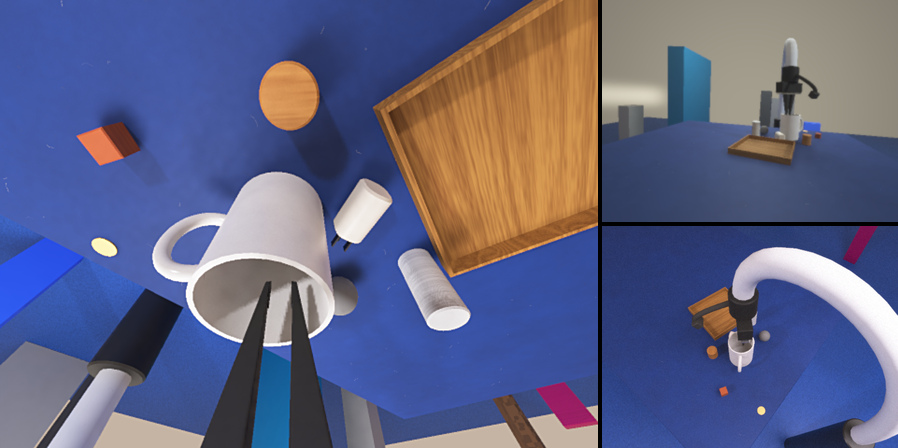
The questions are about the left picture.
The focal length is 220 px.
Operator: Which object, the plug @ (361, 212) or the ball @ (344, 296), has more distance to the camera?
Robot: The ball lies farther out.
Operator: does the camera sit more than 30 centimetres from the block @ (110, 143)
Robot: nope
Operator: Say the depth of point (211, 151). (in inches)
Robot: I'd say 6.8 inches.
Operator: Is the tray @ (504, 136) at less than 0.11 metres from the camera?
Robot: nope
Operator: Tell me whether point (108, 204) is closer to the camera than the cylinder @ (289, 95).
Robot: nope
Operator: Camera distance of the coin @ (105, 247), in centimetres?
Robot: Approximately 23.0 centimetres.
